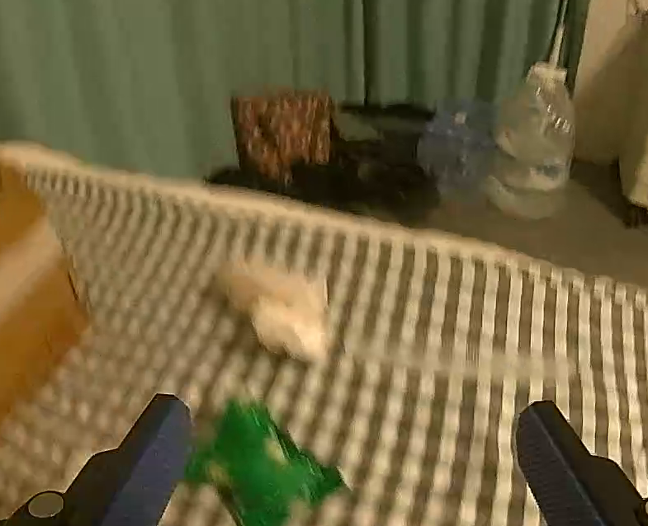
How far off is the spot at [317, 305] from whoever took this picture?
32.7 cm
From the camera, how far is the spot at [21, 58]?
71.2 cm
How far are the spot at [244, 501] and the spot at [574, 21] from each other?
176.7 cm
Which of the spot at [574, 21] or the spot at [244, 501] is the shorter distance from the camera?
the spot at [244, 501]
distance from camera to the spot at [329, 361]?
33.3 cm
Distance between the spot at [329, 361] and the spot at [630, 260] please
127.6 cm
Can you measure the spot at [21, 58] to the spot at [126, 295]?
61.8 cm
